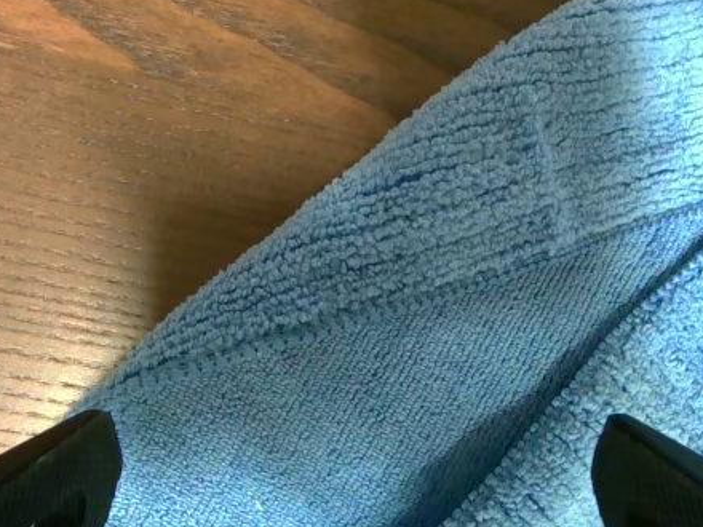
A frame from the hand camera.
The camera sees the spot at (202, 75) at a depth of 129 mm.
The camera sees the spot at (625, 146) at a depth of 134 mm.
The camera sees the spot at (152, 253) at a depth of 129 mm.
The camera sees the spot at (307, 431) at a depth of 130 mm.
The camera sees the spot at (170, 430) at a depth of 124 mm.
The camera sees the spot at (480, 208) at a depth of 125 mm.
